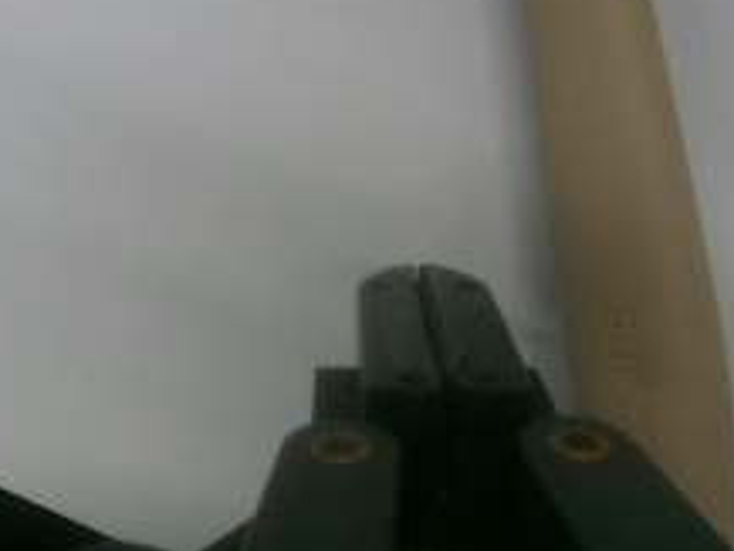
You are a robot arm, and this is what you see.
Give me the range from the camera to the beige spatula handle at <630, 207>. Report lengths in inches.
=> ~5.0in
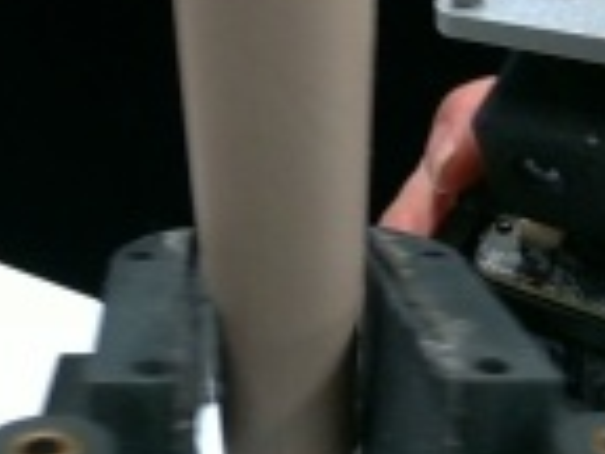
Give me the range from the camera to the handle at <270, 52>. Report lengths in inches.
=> ~3.1in
